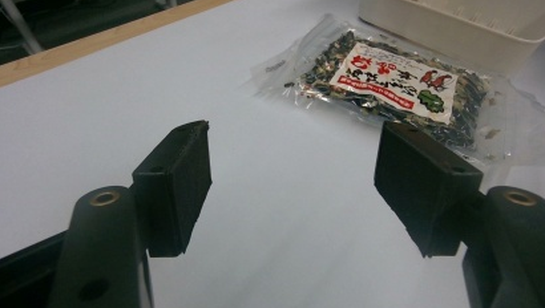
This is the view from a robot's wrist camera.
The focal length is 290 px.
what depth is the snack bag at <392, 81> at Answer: Around 11.8in.
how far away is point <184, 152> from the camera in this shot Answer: Around 3.3in.
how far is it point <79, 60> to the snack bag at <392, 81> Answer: Around 13.5in.
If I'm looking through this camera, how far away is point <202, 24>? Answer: Around 15.2in.
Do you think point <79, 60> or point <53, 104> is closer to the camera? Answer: Point <53, 104>.
